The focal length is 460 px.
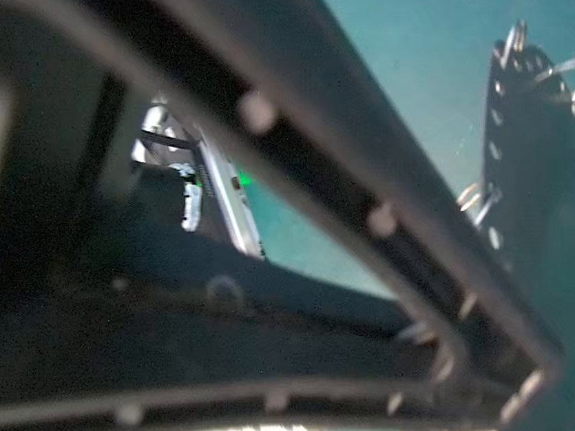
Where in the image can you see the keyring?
(471, 198)

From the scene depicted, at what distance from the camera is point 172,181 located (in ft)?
1.302

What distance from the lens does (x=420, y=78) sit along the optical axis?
0.239m

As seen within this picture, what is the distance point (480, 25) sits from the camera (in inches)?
8.33

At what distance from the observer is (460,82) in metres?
0.218

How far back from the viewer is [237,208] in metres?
0.375

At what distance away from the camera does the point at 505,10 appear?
201mm
